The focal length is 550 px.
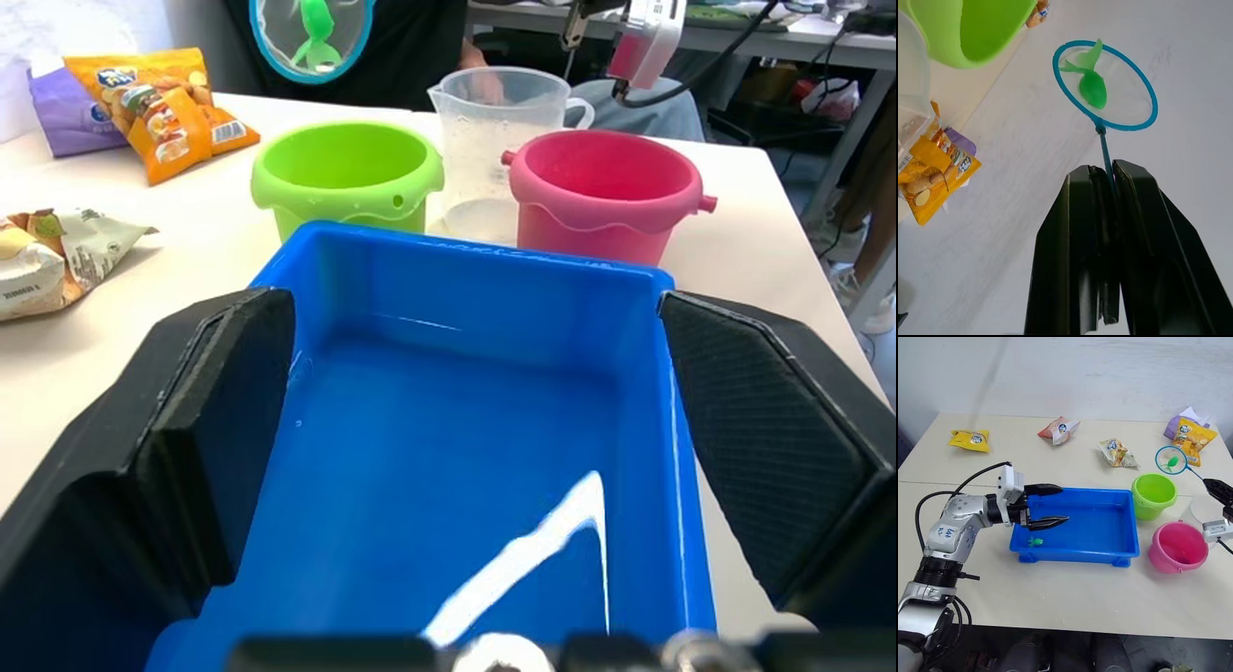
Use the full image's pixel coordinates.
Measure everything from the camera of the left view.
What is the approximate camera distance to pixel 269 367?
82mm

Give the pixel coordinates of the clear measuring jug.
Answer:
(503,129)

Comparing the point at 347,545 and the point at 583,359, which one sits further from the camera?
the point at 583,359

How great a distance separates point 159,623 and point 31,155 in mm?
637

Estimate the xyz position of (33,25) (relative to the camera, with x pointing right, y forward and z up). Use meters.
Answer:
(-0.422, 0.561, 0.318)

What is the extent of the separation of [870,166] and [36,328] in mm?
1672

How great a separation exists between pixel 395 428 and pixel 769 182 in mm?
450

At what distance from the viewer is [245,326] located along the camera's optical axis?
0.072 m

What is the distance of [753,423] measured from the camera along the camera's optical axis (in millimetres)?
70

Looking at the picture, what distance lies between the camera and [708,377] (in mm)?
82

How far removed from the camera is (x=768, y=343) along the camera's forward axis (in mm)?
69

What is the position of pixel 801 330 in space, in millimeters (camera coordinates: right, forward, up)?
(46, 70, 1)

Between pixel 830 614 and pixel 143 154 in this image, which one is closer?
pixel 830 614

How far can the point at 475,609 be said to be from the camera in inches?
7.71

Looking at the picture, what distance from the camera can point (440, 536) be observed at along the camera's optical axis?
219mm

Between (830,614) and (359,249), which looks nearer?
(830,614)

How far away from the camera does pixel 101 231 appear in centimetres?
36.9

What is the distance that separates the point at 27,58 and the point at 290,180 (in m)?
0.440
